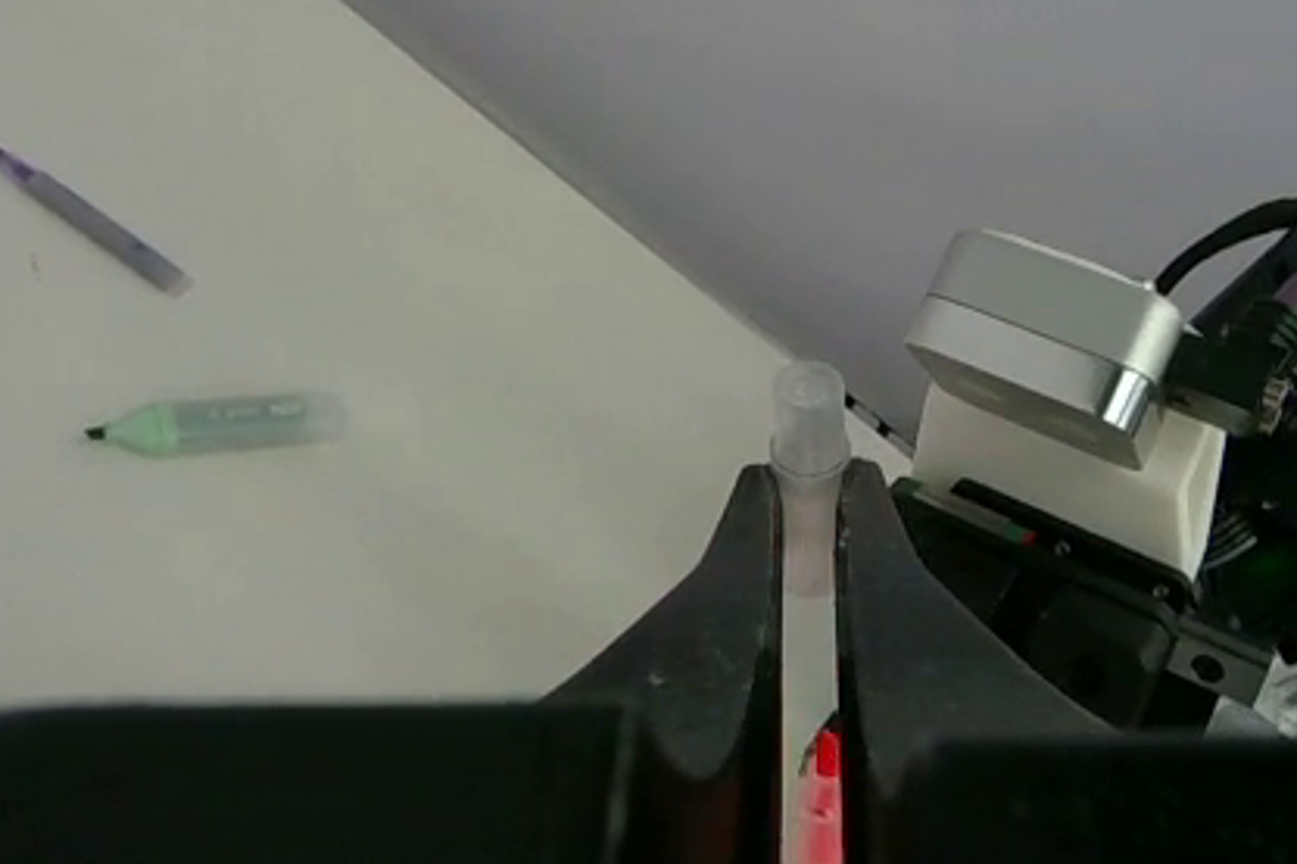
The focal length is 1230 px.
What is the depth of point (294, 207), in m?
0.63
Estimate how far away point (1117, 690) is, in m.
0.22
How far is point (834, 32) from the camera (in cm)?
73.1
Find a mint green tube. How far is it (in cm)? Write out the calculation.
Location: (232, 425)
Opposite edges: (85, 435), (343, 415)
Apparent span = sqrt((343 - 85)^2 + (435 - 415)^2) = 259 px
Actual span: about 10.5 cm
Depth = focal length * actual span / apparent span = 1230 * 10.5 / 259 = 49.9 cm
